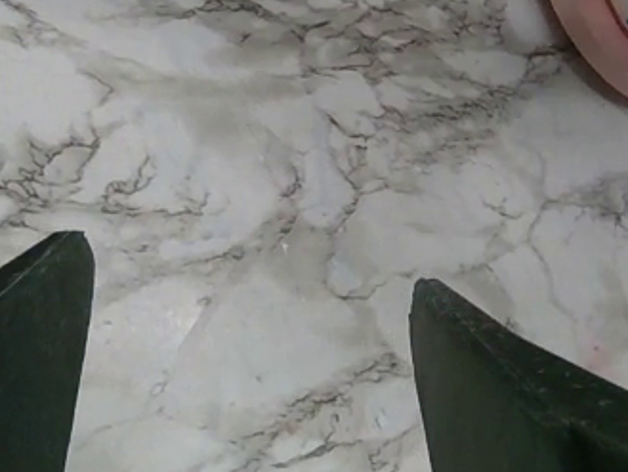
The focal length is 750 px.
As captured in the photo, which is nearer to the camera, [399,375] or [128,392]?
[128,392]

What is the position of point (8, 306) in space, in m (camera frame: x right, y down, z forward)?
(-0.046, 0.011, 0.111)

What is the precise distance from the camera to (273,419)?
1.093ft

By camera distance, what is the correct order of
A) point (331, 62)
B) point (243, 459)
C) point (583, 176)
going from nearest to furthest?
point (243, 459), point (331, 62), point (583, 176)

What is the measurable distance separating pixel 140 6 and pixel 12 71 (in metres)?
0.075

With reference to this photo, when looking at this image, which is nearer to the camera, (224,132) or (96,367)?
(96,367)

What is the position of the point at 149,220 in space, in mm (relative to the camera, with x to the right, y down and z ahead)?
(-73, -7, 328)

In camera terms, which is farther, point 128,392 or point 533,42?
point 533,42

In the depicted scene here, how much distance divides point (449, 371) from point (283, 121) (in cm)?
27.9

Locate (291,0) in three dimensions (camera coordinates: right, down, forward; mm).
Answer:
(-13, -130, 409)

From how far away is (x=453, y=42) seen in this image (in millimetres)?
471

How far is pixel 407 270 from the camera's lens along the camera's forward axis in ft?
1.306

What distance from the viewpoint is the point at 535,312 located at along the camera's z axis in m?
0.440

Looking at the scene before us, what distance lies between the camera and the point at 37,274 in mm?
125

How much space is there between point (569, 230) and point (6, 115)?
13.40 inches

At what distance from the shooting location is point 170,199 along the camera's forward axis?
0.336m

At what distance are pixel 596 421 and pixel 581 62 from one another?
50.8 cm

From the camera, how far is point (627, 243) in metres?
0.506

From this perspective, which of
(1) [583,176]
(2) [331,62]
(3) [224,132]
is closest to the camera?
(3) [224,132]

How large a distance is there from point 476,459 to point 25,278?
0.248 ft

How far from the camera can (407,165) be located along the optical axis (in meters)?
0.420

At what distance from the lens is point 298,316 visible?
1.163 ft

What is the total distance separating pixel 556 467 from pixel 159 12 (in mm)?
330
